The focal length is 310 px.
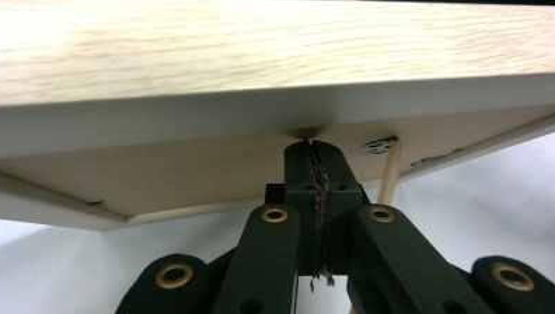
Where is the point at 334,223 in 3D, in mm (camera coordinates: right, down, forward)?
(15, 17, 80)

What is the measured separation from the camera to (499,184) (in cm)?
29.2

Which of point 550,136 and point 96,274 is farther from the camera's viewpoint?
point 550,136

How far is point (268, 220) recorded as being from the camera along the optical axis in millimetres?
69

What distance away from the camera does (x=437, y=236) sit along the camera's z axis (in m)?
0.248

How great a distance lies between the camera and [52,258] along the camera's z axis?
0.201 metres

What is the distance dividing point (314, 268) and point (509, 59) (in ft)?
0.285

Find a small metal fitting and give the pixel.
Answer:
(377, 146)

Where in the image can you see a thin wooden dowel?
(390, 175)

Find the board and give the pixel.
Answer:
[265,52]

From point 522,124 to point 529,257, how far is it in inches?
5.65

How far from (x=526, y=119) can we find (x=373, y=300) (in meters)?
0.159

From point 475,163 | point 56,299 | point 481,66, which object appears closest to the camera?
point 481,66

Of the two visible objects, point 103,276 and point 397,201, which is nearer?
point 103,276

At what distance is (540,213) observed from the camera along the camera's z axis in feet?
0.905

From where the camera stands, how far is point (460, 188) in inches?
11.13

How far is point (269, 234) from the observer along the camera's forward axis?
6.5 cm

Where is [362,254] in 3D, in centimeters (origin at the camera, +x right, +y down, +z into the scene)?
(1.9, 2.2, 6.7)

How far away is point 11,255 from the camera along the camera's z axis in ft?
0.653

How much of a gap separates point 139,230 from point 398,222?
0.201 metres
